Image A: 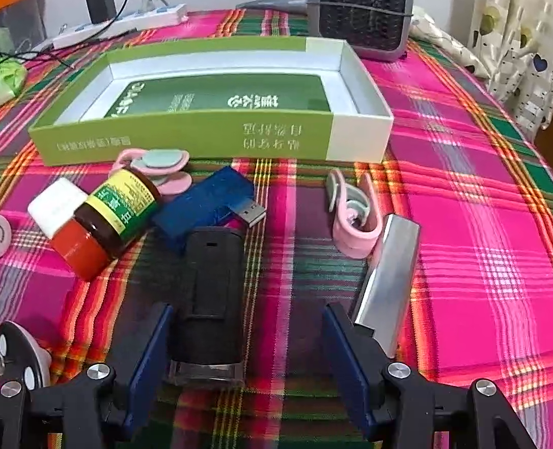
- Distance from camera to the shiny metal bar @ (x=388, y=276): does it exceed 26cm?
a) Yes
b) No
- b)
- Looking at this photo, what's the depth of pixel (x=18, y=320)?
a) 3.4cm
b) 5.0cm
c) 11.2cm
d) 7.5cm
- c)
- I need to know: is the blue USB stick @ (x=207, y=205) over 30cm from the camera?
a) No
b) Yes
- a)
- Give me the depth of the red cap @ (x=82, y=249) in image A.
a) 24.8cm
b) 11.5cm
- b)
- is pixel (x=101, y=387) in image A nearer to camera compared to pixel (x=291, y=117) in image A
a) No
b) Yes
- b)
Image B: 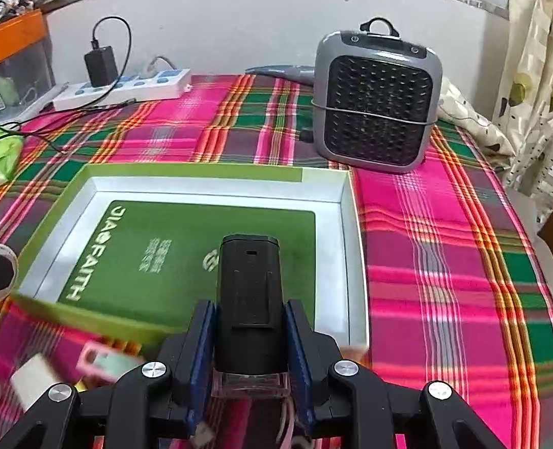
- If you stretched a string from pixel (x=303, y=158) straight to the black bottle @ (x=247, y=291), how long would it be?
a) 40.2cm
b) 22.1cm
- b)
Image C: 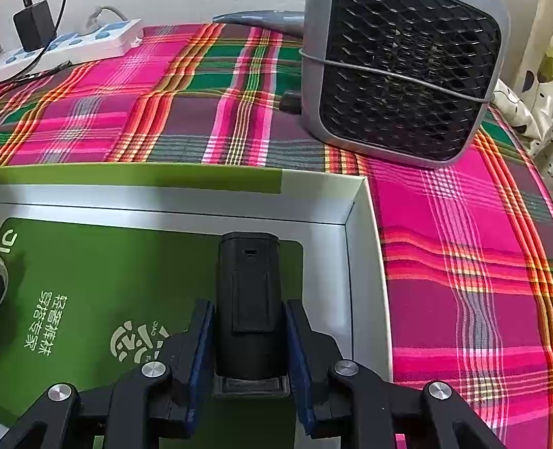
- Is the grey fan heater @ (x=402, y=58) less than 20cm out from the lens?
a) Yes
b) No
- a)
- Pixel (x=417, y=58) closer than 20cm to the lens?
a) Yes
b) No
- a)
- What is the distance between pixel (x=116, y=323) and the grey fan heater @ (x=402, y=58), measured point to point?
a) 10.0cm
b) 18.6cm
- b)
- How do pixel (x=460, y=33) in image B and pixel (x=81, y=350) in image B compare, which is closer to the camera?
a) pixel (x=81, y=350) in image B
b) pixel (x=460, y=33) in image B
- a)
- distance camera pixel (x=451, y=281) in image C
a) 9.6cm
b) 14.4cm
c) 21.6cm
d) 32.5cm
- b)
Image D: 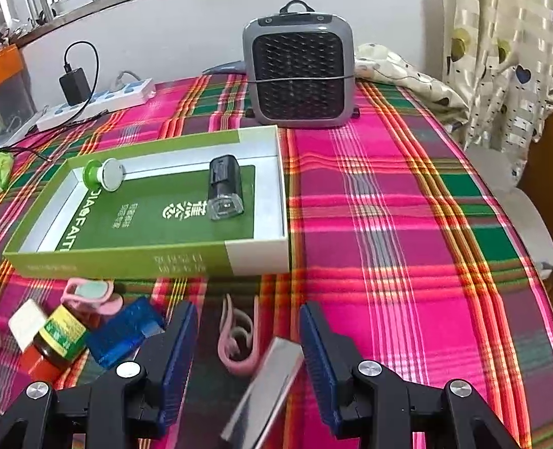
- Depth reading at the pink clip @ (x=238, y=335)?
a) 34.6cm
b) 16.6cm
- b)
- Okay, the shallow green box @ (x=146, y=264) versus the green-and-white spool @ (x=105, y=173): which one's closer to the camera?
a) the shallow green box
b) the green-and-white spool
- a)
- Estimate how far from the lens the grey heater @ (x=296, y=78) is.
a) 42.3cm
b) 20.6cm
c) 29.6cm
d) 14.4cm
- c)
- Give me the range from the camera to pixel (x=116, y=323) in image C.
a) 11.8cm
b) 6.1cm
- a)
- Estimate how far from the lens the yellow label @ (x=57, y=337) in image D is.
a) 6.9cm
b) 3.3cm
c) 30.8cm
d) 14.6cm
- d)
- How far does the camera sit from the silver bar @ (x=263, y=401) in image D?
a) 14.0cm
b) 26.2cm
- a)
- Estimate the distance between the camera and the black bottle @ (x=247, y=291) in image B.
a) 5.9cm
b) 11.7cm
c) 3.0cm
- b)
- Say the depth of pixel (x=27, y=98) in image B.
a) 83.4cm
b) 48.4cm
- b)
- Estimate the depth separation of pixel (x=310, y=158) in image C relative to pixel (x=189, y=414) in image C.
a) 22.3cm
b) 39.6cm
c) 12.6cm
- c)
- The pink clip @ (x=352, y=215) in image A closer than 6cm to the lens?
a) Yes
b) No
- b)
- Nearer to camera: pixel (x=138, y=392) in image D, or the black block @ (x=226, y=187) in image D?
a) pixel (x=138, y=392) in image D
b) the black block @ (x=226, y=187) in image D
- a)
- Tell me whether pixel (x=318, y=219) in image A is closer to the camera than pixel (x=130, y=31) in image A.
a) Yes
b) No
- a)
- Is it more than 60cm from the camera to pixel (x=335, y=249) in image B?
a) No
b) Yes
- a)
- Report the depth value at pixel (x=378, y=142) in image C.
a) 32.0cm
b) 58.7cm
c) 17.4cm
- c)
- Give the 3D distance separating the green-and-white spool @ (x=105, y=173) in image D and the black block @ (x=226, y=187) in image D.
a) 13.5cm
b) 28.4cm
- a)
